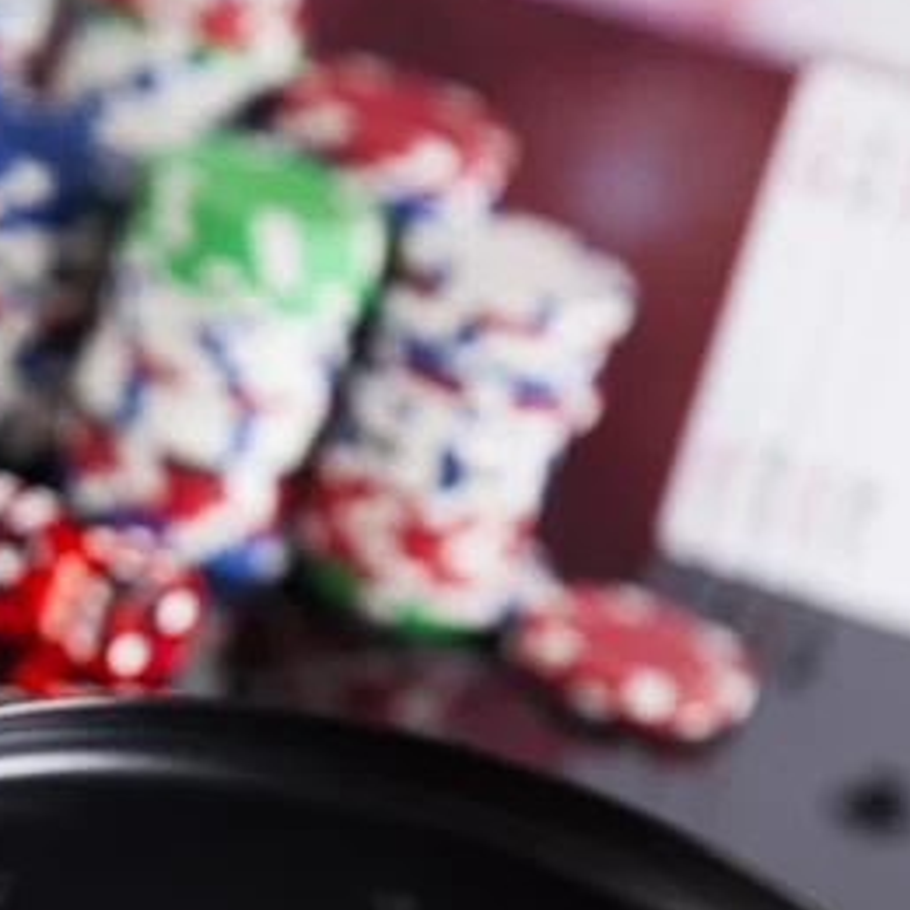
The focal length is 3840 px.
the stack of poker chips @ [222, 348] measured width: 38 mm
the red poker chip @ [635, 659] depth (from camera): 636 mm
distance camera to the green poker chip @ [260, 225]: 591 mm
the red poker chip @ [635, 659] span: 42 mm
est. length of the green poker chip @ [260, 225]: 39 mm
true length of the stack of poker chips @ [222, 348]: 65 mm
